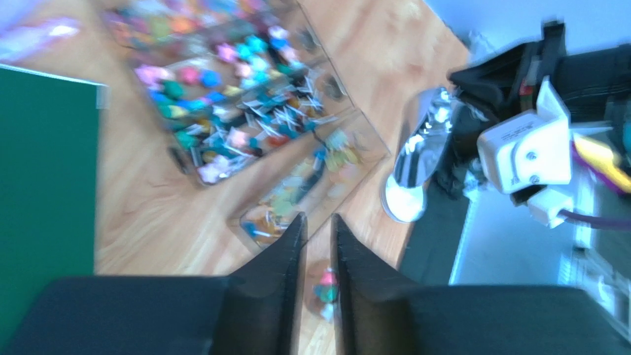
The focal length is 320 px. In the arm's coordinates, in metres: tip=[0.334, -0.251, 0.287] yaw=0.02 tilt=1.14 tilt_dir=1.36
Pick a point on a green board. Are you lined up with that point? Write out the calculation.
Green board: pixel (51, 104)
Where the gripper would land if it went straight down: (216, 237)
Offset right in the picture ≈ -0.177 m
Offset up in the picture ≈ 0.127 m
Picture right, in the arm's axes = (cos(yaw), sin(yaw)) = (cos(0.02), sin(0.02)) = (1.000, 0.020)
Picture up, in the arm's axes = (-sin(yaw), cos(yaw)) = (-0.020, 1.000)
Move = offset right × picture right + offset up × picture up = -0.177 × (1.000, 0.020) + 0.127 × (-0.020, 1.000) = (-0.180, 0.123) m
Target = tip + move = (0.334, -0.251) + (-0.180, 0.123) = (0.154, -0.128) m
Length of the move = √((-0.180)² + 0.123²) = 0.218 m
Lined up (within 0.02 m)? 0.218 ≥ 0.02, so no
